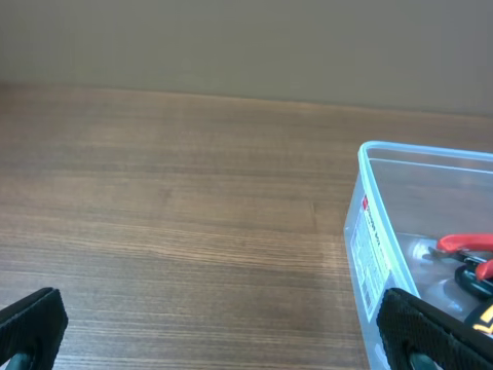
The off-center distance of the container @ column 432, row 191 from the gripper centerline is 19.2 cm right.
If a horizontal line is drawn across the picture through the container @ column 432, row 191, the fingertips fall below it.
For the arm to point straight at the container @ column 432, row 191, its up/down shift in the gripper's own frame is 6.7 cm down.
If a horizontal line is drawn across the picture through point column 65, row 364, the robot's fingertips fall above it.
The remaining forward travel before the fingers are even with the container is 20.2 cm.
